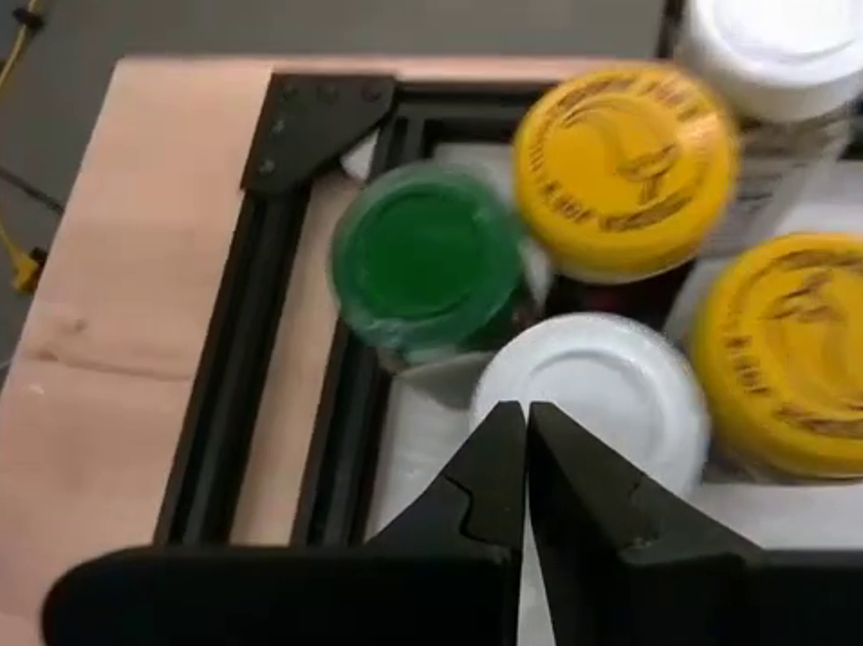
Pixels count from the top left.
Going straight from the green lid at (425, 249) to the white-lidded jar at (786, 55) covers 4 in.
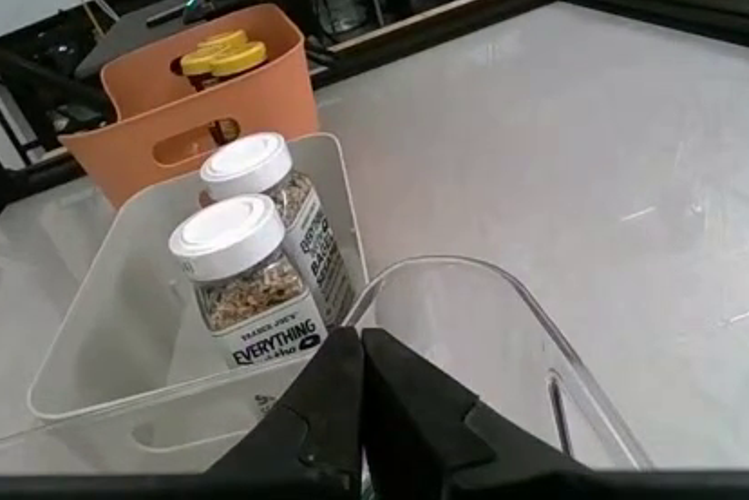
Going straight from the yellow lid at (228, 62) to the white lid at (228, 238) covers 13 in.
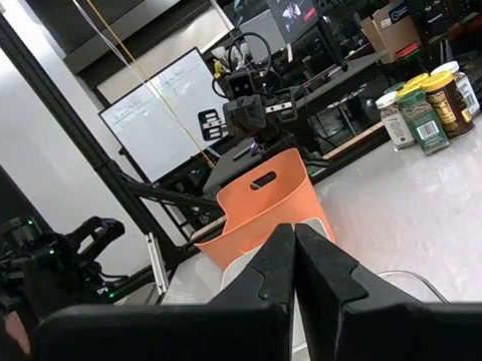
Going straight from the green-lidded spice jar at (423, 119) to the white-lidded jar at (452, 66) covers 5 in.
